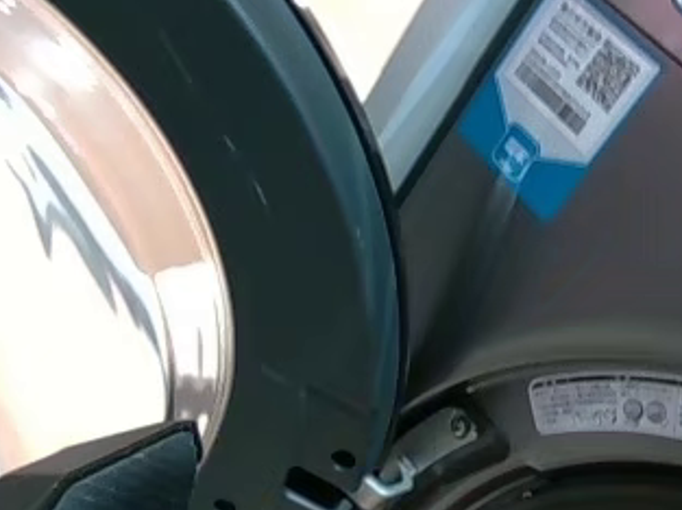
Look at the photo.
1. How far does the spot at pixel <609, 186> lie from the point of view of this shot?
about 31.2 centimeters
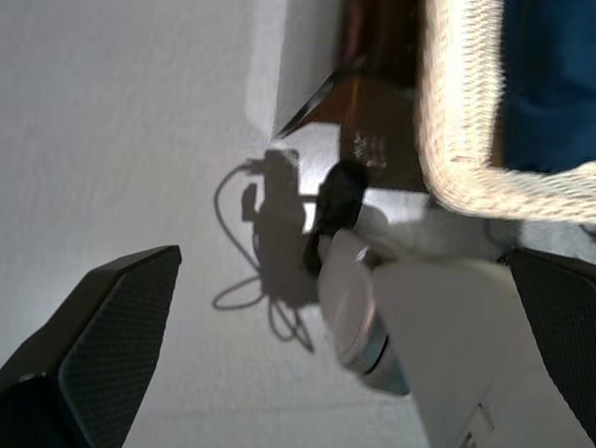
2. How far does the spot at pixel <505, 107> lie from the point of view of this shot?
about 28.4 centimeters
